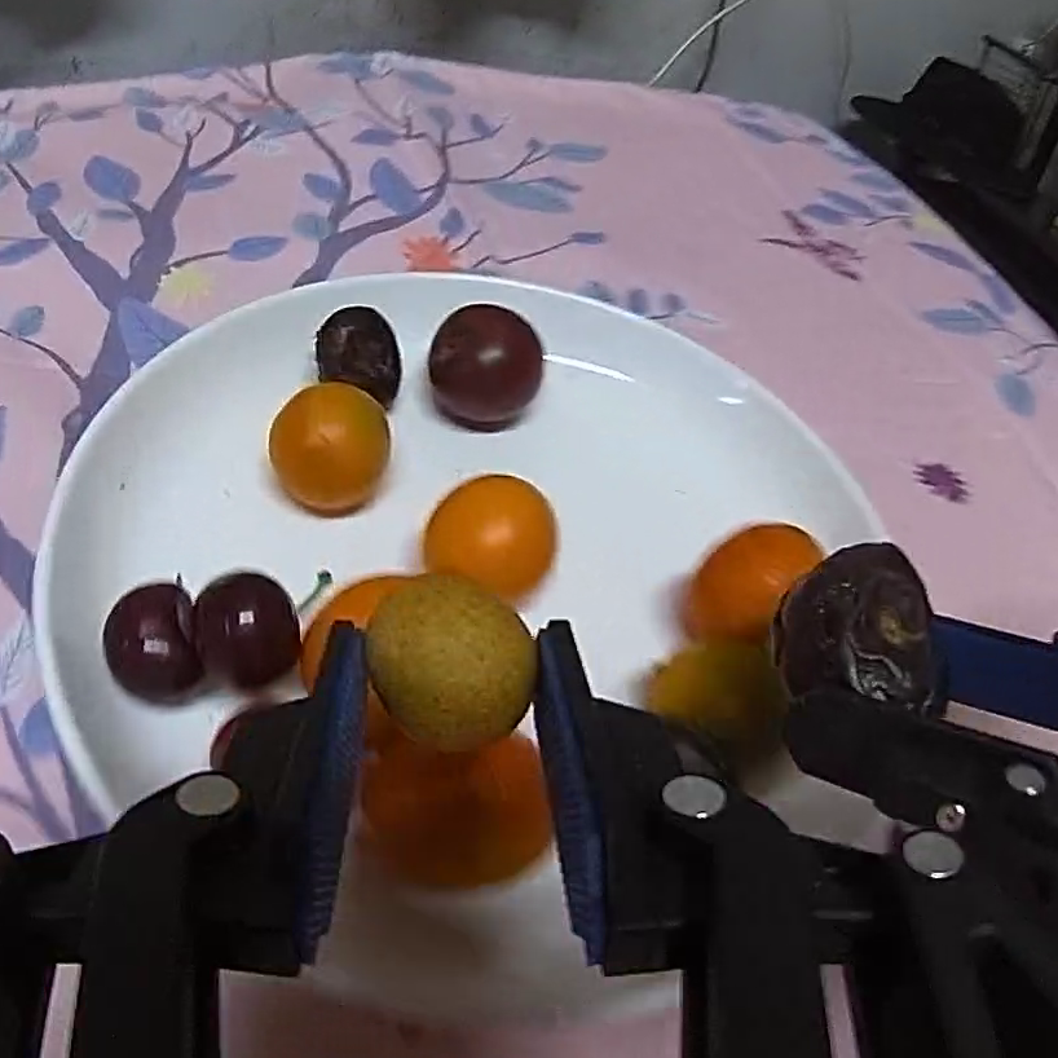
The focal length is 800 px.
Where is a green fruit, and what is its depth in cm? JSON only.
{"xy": [446, 653], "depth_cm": 10.8}
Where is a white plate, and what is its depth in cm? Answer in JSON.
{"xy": [655, 449], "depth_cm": 28.2}
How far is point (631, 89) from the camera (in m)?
0.546
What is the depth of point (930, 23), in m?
1.011
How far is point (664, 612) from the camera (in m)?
0.235
